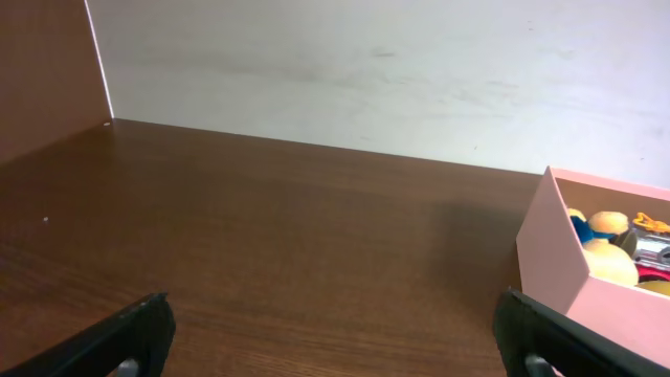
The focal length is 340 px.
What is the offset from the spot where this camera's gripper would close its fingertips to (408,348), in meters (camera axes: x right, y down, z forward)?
(0.061, 0.098, 0.186)

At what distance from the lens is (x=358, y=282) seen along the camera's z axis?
342 millimetres

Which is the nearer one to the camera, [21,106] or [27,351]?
[27,351]

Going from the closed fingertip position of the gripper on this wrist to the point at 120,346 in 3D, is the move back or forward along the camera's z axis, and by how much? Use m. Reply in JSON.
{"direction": "back", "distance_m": 0.022}

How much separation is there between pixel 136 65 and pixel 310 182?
413 mm

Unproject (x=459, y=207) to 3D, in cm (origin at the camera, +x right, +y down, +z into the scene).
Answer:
(17.3, 2.6, 48.0)

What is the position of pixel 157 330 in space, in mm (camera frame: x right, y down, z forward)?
(-47, 37, 88)

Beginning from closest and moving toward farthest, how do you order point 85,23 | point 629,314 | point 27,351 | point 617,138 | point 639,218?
point 629,314 < point 27,351 < point 639,218 < point 617,138 < point 85,23

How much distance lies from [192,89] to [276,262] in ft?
1.42

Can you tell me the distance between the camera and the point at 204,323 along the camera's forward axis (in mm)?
288

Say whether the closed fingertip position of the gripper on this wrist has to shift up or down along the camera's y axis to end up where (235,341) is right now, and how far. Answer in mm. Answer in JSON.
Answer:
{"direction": "down", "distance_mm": 90}

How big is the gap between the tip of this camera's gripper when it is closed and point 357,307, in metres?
0.23

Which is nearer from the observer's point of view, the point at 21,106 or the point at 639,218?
the point at 639,218

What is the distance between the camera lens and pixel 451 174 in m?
0.57

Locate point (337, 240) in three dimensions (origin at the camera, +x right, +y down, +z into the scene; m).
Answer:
(0.001, 0.060, 0.399)

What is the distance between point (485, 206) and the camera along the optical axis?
0.49 metres

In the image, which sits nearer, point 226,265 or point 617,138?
point 226,265

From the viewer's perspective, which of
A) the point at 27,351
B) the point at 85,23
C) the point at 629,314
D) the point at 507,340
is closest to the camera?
the point at 507,340

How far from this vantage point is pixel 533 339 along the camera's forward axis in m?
0.08

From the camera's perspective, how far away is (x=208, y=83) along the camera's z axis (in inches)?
24.39

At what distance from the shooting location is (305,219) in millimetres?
430

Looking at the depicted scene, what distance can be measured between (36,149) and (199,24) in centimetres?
33.1

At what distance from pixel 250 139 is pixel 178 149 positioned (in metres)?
0.13

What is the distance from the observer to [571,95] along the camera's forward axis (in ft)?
1.74

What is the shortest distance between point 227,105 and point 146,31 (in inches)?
7.19

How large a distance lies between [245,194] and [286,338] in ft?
0.79

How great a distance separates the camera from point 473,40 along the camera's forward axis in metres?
0.52
